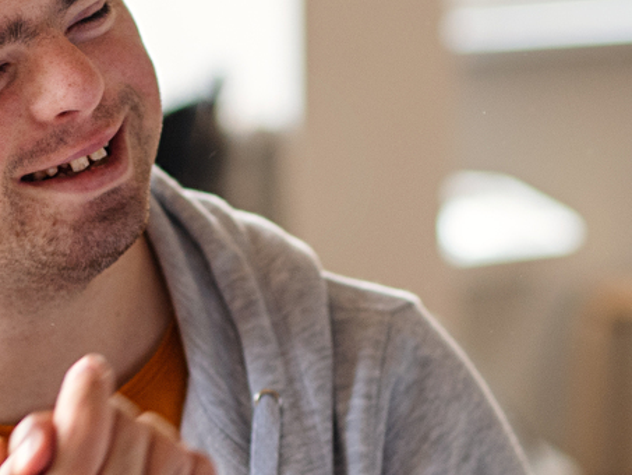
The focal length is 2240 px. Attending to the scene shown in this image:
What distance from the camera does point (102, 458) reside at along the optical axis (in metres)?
0.95

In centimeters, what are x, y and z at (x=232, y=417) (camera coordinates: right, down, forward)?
(-5, 10, 129)

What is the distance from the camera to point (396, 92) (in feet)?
10.9

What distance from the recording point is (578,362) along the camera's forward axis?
168 inches

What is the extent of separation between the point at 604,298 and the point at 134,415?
324 centimetres

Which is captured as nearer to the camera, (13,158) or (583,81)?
(13,158)

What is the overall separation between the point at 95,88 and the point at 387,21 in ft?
7.00

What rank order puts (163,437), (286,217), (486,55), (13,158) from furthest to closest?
(486,55), (286,217), (13,158), (163,437)

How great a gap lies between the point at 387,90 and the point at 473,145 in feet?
2.73

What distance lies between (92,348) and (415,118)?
2086mm

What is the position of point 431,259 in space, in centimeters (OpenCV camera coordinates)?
(17, 3, 338)

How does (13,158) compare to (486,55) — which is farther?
(486,55)

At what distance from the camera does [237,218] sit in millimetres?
1390

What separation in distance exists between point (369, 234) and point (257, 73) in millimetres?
291

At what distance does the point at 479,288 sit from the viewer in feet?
12.9

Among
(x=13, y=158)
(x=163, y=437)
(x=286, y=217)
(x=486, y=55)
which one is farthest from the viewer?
(x=486, y=55)

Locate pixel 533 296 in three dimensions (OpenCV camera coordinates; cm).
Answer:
(39, 11, 409)

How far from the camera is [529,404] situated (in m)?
4.17

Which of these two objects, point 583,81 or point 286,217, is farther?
point 583,81

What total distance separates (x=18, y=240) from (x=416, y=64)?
2.17 meters

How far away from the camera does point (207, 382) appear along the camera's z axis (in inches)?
50.5

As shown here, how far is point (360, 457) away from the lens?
4.20ft

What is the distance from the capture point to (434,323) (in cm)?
136
